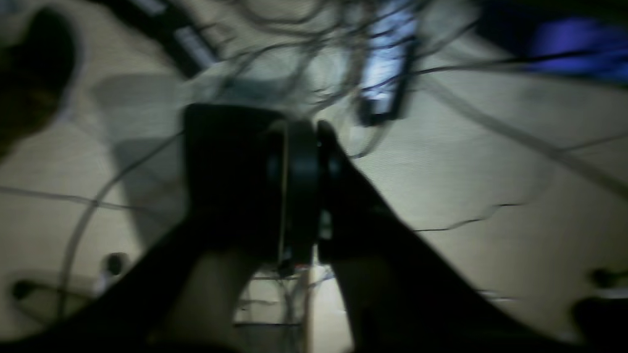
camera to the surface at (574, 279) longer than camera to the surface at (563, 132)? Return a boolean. true
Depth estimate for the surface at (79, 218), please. The camera is 47.0 cm from the surface at (79, 218).
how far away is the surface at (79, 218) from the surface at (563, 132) Roughly 64.5 cm in a straight line.
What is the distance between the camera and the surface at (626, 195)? 44.4 cm, roughly.
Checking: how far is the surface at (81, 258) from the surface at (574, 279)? Just about 75.1 cm.
